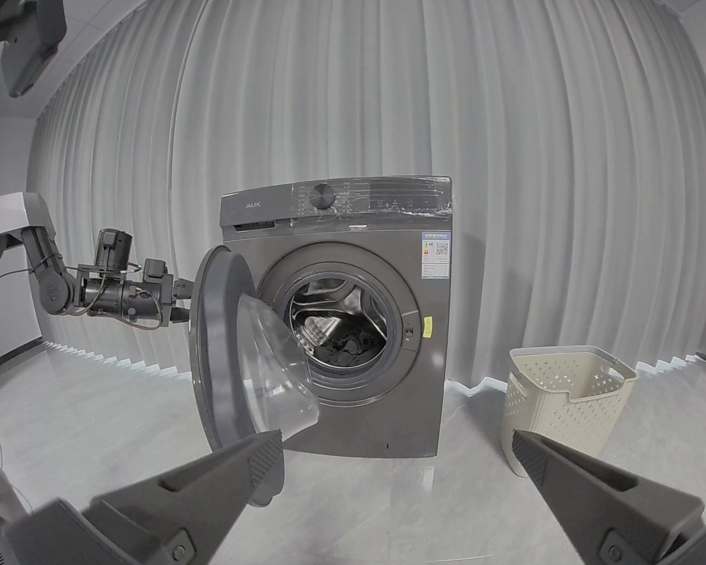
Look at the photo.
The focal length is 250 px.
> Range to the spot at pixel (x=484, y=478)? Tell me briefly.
Depth: 53.6 centimetres.
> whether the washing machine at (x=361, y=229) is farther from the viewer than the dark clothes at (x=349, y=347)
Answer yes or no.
no
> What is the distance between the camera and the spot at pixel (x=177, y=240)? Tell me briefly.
About 111.8 centimetres from the camera.
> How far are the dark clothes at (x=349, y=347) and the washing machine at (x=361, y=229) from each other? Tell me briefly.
I'd say 39.7 centimetres.
